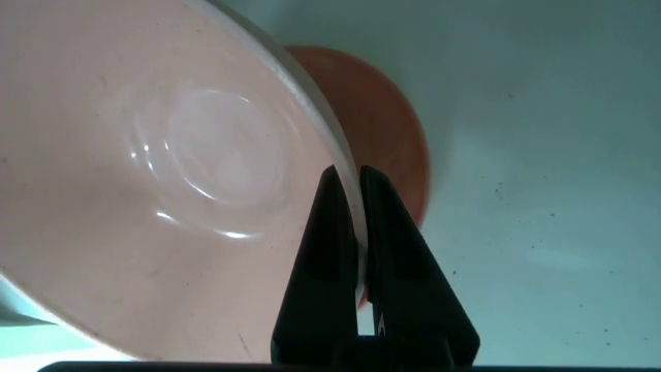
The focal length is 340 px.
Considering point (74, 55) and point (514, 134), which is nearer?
point (74, 55)

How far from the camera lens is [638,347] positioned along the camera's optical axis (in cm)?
15.3

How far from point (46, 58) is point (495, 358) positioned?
235 millimetres

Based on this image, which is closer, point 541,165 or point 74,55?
point 74,55

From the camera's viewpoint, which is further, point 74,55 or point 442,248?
point 442,248

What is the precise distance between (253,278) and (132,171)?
8.0cm

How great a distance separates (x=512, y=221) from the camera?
17.8 cm

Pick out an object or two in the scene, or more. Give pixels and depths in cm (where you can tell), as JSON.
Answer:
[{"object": "pink bowl", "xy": [177, 155], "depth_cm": 16.5}, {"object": "darker reddish dish", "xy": [398, 123]}]

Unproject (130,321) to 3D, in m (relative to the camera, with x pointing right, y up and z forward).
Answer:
(-0.092, -0.062, 0.157)

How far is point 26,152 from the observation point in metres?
0.15

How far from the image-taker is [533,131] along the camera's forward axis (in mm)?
184

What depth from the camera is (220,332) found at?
15.6 centimetres

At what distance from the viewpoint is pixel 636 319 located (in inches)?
6.14

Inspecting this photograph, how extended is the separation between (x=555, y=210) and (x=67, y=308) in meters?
0.24

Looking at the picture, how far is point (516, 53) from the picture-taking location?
18.0 centimetres

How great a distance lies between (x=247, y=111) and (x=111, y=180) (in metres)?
0.08

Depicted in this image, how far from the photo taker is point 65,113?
0.486ft

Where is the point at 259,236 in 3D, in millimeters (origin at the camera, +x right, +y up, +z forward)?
(-34, -24, 167)
